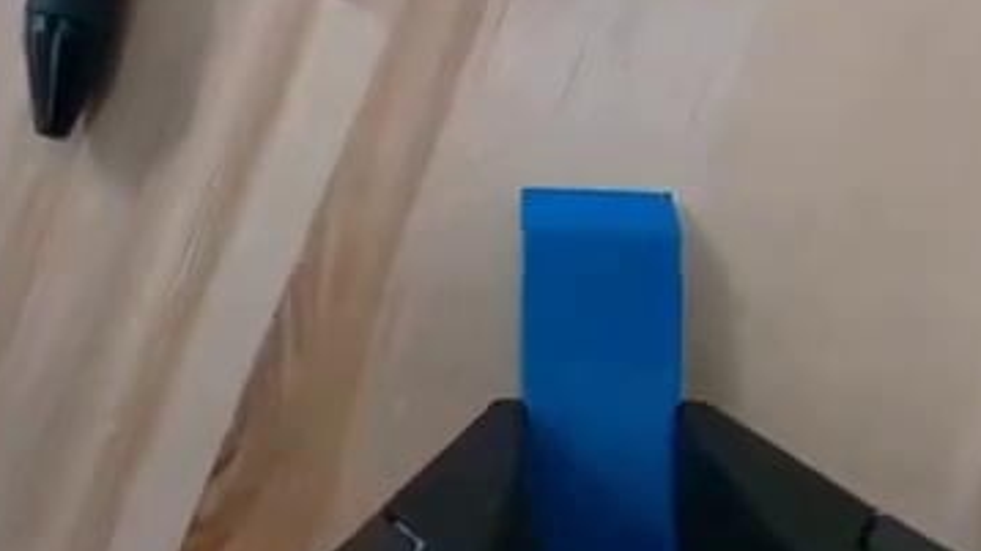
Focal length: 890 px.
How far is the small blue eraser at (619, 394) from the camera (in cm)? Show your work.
Real size ≈ 1.8 cm
Endpoints: (522, 394), (680, 394)
Apparent size = 680 − 522 = 158 px
Depth = focal length × real size ÷ apparent size = 890 × 1.8 ÷ 158 = 10.1 cm
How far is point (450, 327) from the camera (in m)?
0.115
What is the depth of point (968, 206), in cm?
12.2
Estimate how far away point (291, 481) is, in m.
0.112
